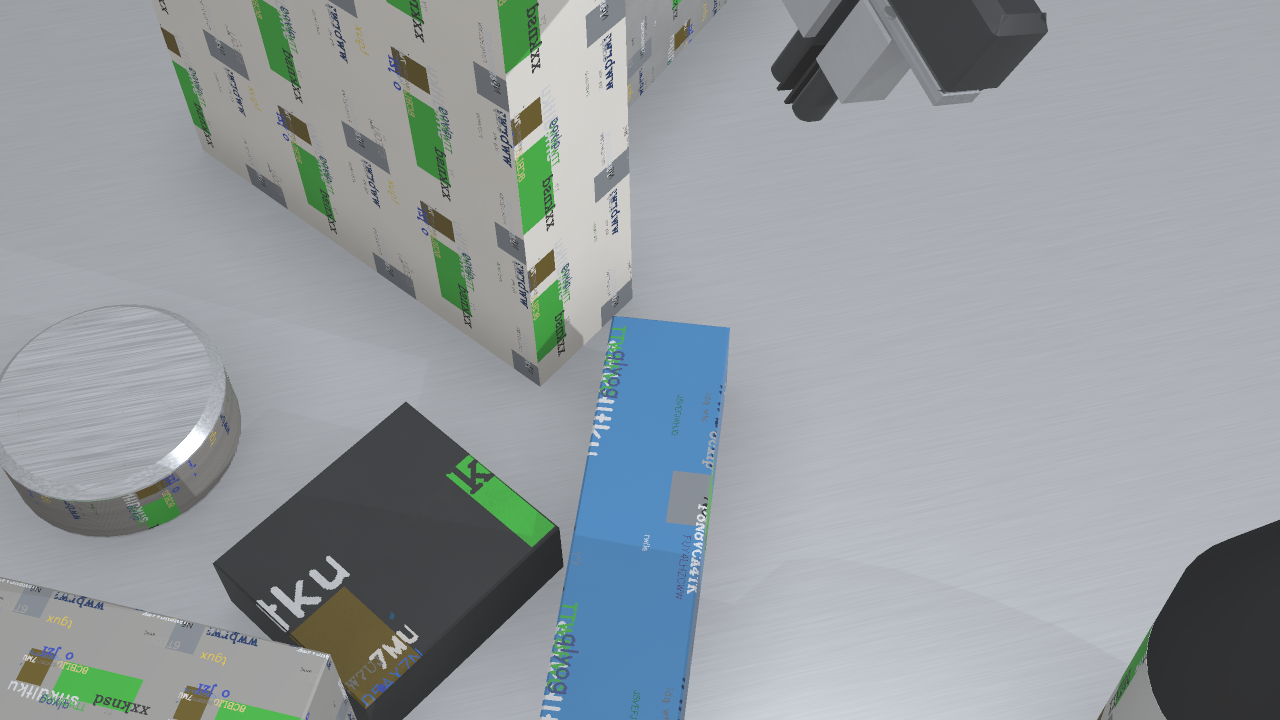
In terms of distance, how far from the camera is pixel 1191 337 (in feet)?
2.02

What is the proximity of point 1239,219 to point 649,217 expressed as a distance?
244 millimetres

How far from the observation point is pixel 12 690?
46.3 cm

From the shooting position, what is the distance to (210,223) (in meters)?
0.66

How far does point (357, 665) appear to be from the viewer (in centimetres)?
50.9

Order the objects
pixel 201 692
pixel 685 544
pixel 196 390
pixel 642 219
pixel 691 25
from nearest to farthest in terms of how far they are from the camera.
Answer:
1. pixel 201 692
2. pixel 685 544
3. pixel 196 390
4. pixel 642 219
5. pixel 691 25

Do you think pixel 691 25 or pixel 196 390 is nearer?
pixel 196 390

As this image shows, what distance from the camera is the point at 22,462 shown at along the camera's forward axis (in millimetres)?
549

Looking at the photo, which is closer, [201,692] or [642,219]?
[201,692]

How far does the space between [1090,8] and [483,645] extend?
411 millimetres

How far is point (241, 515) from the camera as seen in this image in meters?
0.58

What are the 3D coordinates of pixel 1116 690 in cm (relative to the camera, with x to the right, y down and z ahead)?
(13.6, 9.5, 45.1)

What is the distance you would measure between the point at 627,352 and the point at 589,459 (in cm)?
4.7

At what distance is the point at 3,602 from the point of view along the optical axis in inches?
18.89

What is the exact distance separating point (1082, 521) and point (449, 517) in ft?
0.75

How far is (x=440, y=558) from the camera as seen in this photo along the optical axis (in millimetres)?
531

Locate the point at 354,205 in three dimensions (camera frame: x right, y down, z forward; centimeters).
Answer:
(-11.1, -6.0, 61.0)

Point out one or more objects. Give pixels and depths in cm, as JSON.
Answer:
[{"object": "can", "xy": [117, 420], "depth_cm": 55.8}]
